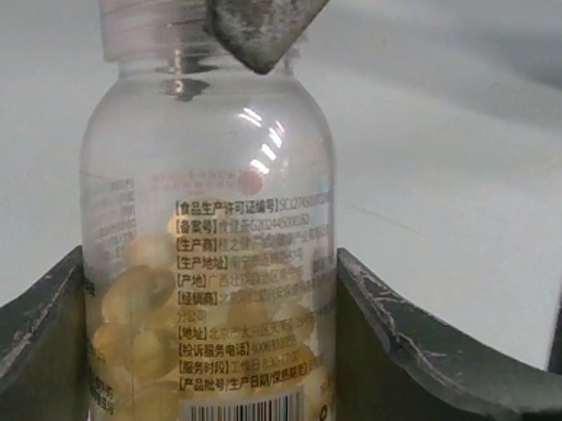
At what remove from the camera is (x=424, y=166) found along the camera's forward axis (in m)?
0.485

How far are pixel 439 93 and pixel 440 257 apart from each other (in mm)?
142

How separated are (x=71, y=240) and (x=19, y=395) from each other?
0.381 metres

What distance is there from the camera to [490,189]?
48.0cm

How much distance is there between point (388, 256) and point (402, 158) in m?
0.081

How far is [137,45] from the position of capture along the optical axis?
4.51 inches

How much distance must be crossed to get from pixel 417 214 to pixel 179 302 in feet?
1.238

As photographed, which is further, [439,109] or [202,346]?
[439,109]

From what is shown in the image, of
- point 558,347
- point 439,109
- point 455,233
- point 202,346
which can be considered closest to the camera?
point 202,346

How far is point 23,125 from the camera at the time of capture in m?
0.483

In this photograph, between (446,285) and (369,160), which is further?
(369,160)

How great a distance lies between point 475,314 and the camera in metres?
0.439

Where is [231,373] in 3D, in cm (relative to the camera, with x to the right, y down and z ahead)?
(-0.9, 2.8, 11.0)

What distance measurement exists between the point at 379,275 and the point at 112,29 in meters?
0.354

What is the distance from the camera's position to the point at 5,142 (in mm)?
475

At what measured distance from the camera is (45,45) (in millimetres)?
516

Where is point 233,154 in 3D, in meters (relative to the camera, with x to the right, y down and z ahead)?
(-0.009, -0.010, 0.110)

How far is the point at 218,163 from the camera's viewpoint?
0.109 meters

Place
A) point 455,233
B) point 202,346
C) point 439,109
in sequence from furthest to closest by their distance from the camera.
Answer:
point 439,109 > point 455,233 > point 202,346

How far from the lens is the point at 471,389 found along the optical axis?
0.072 m

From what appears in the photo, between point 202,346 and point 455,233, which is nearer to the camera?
point 202,346

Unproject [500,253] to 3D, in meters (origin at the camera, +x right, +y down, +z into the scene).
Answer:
(0.154, 0.030, 0.458)

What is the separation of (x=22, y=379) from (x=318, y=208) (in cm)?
6.1
